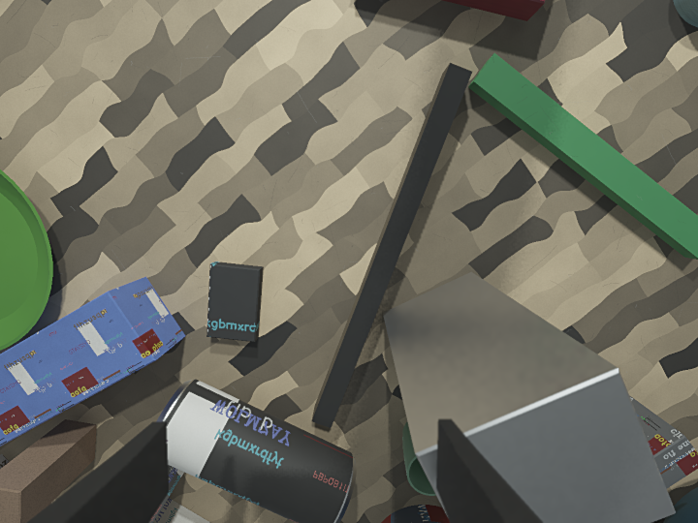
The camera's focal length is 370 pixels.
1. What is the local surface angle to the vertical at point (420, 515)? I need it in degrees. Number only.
8
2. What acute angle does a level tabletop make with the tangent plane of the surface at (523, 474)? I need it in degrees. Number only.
0
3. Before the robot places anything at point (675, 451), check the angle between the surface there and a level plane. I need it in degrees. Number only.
0
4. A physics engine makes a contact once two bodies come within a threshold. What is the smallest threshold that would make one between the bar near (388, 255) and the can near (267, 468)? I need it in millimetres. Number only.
10
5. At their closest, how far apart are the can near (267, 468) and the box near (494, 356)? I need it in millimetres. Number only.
67
